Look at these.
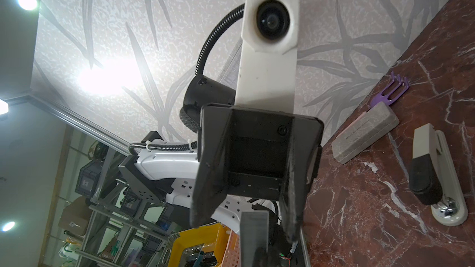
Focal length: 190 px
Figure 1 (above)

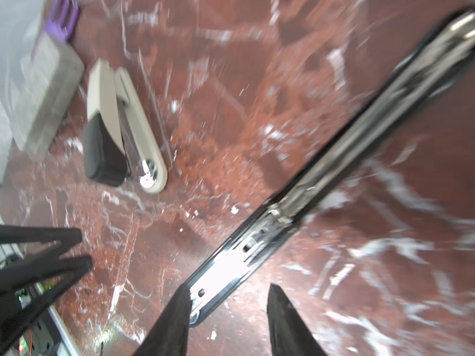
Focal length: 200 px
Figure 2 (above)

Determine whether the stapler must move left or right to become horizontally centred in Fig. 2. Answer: right
